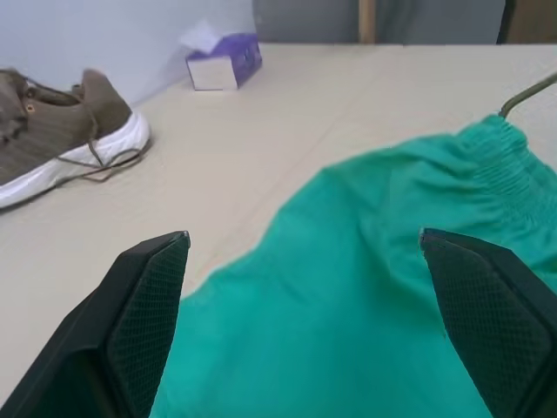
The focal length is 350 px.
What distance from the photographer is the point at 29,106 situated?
38.8cm

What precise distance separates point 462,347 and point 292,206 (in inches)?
9.06

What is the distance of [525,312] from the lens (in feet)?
0.204

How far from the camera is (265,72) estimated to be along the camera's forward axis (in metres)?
0.651

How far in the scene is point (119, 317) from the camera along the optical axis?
0.203 feet

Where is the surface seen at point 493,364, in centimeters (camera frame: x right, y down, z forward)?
(4.5, 3.2, 7.1)

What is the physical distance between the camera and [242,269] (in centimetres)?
26.4

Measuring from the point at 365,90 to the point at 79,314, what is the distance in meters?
0.525

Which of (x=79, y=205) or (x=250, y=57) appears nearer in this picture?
(x=79, y=205)

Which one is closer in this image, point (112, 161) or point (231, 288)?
point (231, 288)

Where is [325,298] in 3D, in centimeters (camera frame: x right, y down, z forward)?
(3.2, 5.9, 22.9)

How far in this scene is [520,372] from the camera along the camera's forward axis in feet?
0.206

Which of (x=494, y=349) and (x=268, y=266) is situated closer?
(x=494, y=349)

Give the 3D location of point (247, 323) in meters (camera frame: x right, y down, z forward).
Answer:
(-0.021, 0.076, 0.229)

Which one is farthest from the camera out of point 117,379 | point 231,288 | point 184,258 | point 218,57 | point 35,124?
point 218,57

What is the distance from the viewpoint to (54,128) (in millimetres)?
407

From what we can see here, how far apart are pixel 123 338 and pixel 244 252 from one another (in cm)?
23.5

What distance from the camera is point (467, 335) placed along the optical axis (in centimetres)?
8.0

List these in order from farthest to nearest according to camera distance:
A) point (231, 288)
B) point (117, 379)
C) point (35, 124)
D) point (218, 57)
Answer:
point (218, 57) > point (35, 124) > point (231, 288) > point (117, 379)

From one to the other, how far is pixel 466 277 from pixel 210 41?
647 millimetres

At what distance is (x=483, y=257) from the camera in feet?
0.245

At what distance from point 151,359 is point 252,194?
297 mm

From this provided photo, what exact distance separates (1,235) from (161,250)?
42.1cm
